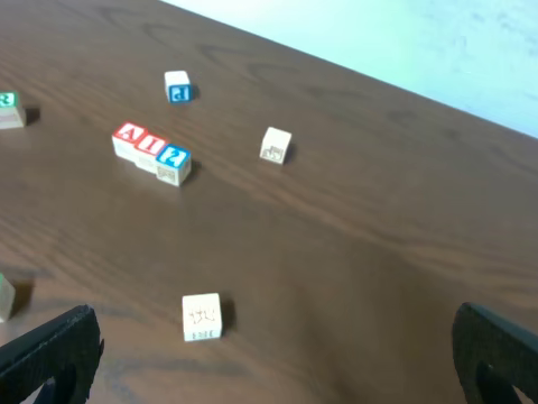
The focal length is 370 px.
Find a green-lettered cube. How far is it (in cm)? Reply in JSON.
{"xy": [6, 111], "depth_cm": 41.0}
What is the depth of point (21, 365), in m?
0.071
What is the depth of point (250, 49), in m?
0.623
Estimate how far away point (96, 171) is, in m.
0.410
